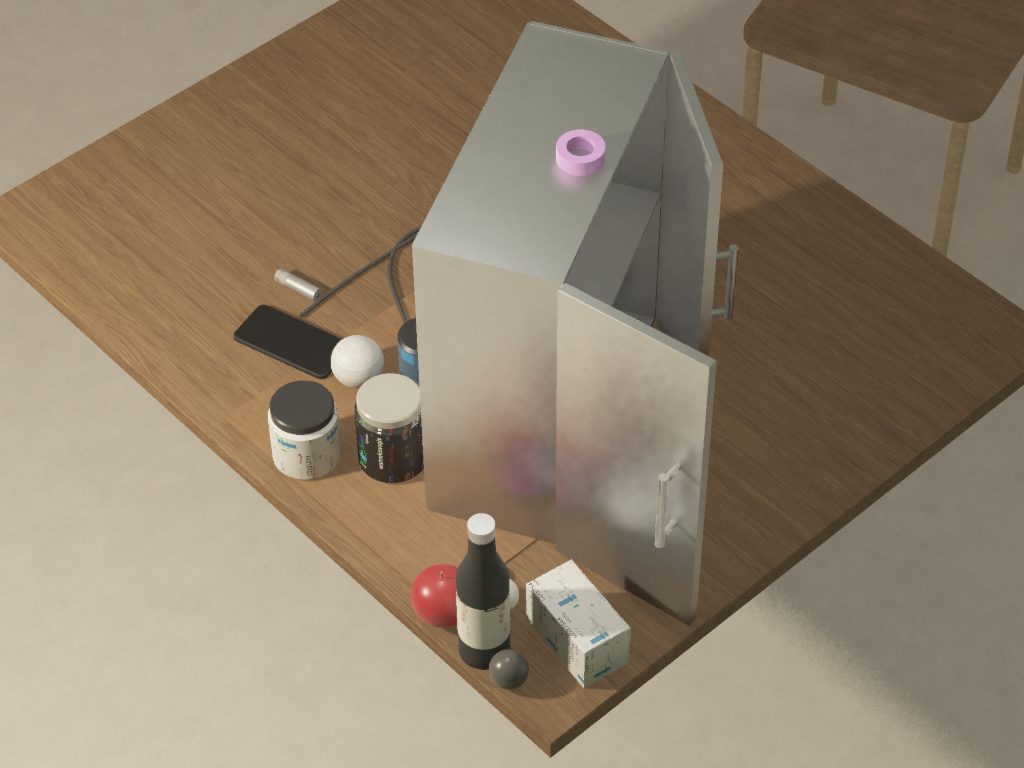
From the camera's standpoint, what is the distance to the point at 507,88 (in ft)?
9.414

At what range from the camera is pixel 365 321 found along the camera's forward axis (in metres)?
3.251

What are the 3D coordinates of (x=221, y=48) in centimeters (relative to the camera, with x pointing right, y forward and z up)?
(-57.2, 496.0, 66.0)

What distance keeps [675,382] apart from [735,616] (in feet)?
4.800

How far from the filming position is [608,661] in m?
2.861

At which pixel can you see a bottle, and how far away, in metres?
[482, 596], 2.784 metres

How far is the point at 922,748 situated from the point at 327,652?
0.941 meters

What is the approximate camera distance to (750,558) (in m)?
2.991

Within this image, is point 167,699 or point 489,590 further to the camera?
point 167,699

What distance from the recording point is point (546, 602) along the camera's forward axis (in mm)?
2865

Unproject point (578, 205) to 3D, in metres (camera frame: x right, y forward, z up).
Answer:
(0.072, 2.743, 0.194)

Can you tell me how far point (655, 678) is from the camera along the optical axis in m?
3.959

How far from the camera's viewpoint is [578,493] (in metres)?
2.885

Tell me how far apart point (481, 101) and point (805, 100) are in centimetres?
146.0

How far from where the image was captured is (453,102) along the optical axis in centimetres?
352.7

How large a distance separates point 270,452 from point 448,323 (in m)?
0.426

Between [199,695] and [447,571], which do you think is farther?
[199,695]

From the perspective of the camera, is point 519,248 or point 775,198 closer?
point 519,248
